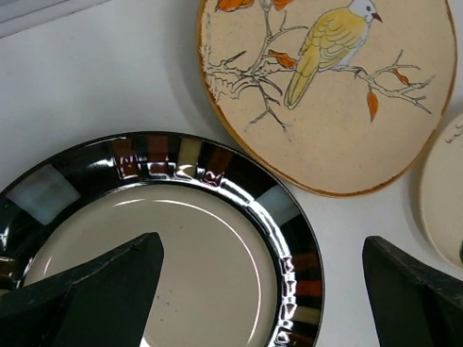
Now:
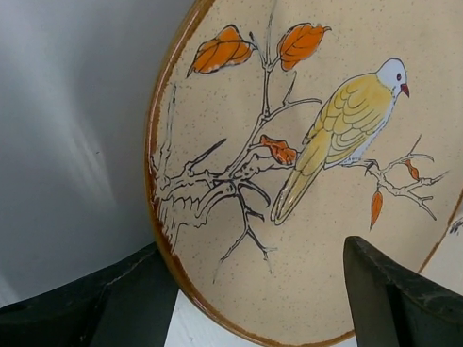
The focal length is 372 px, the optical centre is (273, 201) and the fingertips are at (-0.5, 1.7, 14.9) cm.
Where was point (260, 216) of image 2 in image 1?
[276, 101]
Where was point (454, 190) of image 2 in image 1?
[443, 89]
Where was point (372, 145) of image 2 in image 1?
[355, 56]
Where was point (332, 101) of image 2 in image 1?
[315, 27]
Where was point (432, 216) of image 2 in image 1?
[427, 111]
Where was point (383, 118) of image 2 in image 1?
[361, 37]
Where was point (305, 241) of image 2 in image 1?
[314, 124]
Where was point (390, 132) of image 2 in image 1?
[371, 47]
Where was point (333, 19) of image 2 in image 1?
out of view
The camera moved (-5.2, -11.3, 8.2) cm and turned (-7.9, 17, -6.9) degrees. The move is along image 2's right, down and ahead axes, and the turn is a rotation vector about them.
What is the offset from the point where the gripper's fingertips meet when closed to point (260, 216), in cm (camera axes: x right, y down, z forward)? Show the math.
In image 1: (276, 101)
Lens distortion: small
Without the rotation = (276, 101) rotated by (7.9, -17, 6.9) degrees = (177, 32)
Parallax in y = 32 - 216 = -184 px
Pixels from centre = 32 - 201 = -169 px
Depth = (focal length * move down - pixels from centre * move ahead) / parallax = (372 * (-11.3) - (-169) * 8.2) / (-184) = (-4203.6 - (-1385.8)) / (-184) = -2817.8 / (-184) = 15.3 cm
Right of the camera = (x - centre x) * depth / focal length = (260 - 273) * 15.3 / 372 = -0.5 cm
Down from the camera = (y - centre y) * depth / focal length = (216 - 201) * 15.3 / 372 = 0.6 cm
From the fingertips = (right, down, depth) - fingertips = (-0.5, 0.6, 15.3) - (-0.5, 1.7, 14.9) = (0.0, -1.1, 0.4) cm
If I closed now, would that point be between the fingertips? maybe
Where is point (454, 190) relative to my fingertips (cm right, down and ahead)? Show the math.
In image 1: (443, 89)
Lens distortion: small
Without the rotation = (443, 89) rotated by (7.9, -17, 6.9) degrees = (341, 58)
Parallax in y = 58 - 190 = -132 px
Pixels from centre = 58 - 201 = -143 px
Depth = (focal length * move down - pixels from centre * move ahead) / parallax = (372 * (-11.3) - (-143) * 8.2) / (-132) = (-4203.6 - (-1172.6)) / (-132) = -3031 / (-132) = 23.0 cm
Right of the camera = (x - centre x) * depth / focal length = (454 - 273) * 23.0 / 372 = 11.2 cm
Down from the camera = (y - centre y) * depth / focal length = (190 - 201) * 23.0 / 372 = -0.7 cm
From the fingertips = (right, down, depth) - fingertips = (11.2, -0.7, 23.0) - (-0.5, 1.7, 14.9) = (11.7, -2.4, 8.1) cm
If I closed now, would that point be between the fingertips? no
